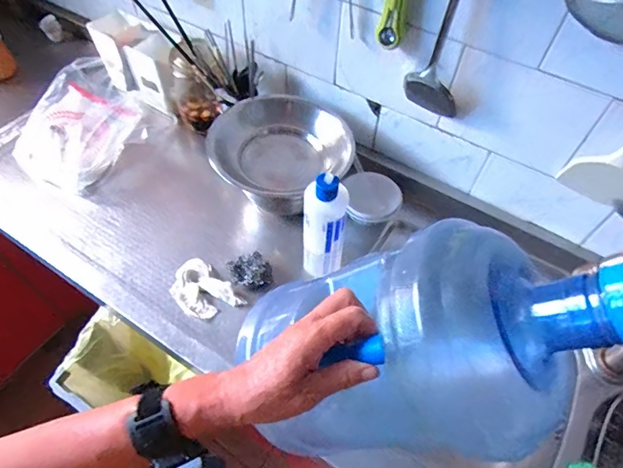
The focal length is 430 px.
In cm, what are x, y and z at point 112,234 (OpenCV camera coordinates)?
(-35.2, 0.1, 76.6)

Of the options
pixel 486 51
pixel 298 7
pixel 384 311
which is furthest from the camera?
pixel 298 7

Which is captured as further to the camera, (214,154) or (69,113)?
(69,113)

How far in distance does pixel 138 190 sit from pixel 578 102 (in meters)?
0.736

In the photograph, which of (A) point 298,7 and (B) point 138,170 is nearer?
(A) point 298,7

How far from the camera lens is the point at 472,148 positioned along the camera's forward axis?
0.706 meters

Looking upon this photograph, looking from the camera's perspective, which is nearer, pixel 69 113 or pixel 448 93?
pixel 448 93

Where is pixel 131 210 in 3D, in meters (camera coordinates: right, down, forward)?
(-0.333, -0.044, 0.799)

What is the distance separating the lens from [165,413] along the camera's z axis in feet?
1.124

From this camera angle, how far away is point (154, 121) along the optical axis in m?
0.893

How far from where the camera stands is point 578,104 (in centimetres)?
57.1

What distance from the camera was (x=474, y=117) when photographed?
668 millimetres

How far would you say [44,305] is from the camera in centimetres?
117.7

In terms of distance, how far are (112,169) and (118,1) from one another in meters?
0.454

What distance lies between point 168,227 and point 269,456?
0.757 m

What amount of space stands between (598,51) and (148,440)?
0.627 metres

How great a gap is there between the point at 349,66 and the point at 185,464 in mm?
624

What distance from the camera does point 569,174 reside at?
24.99 inches

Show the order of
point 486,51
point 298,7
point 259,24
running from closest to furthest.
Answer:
point 486,51 → point 298,7 → point 259,24

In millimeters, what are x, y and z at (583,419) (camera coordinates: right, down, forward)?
(394, 269, 625)

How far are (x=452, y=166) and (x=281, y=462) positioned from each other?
91.3 centimetres

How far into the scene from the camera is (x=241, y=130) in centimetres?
76.4

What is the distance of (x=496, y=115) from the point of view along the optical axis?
649 millimetres
